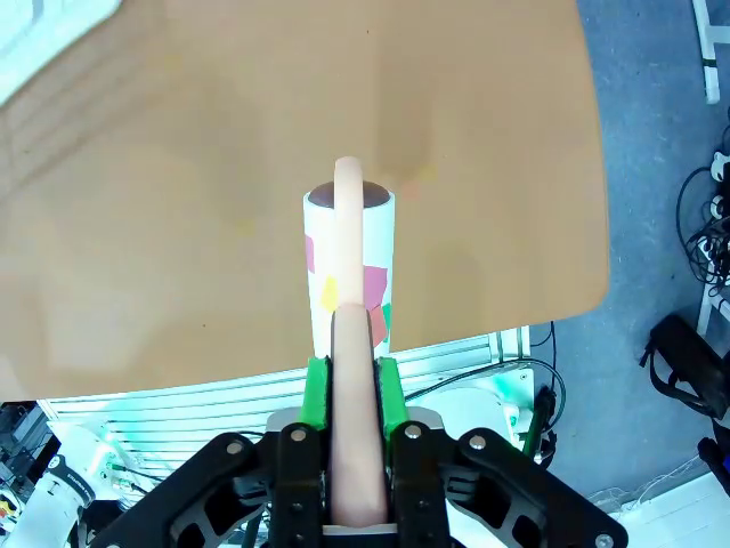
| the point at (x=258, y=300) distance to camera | 44.7 centimeters |
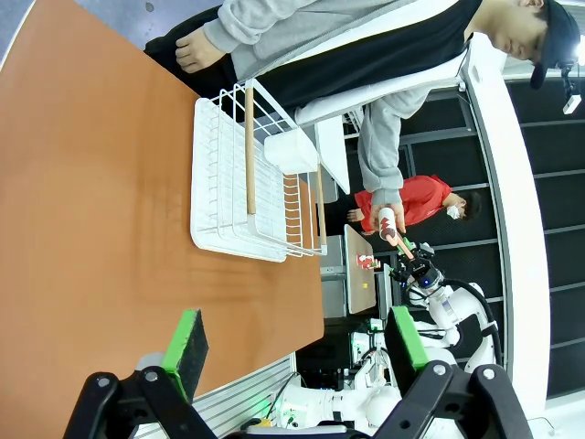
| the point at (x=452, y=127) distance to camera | 317.8 centimeters |
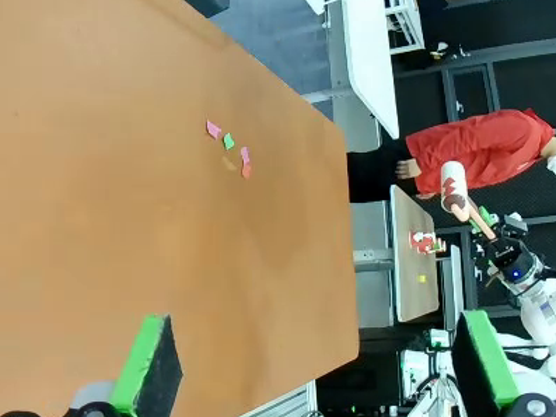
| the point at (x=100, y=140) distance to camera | 50.9 centimeters |
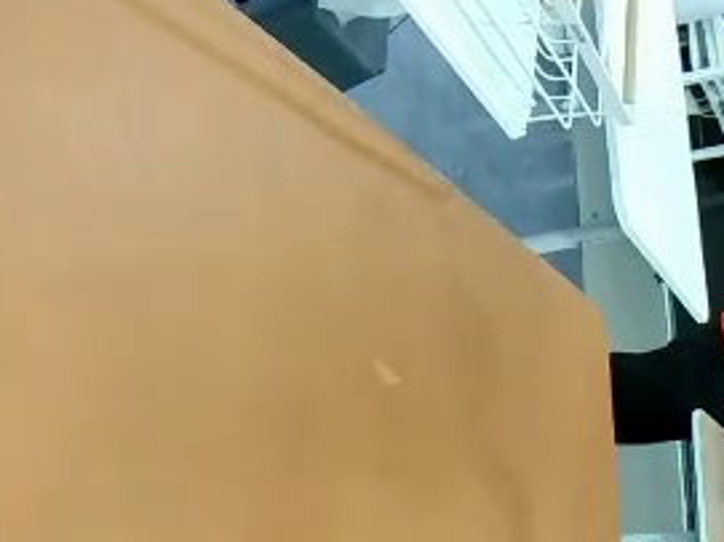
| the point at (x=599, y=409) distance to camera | 119.7 centimeters |
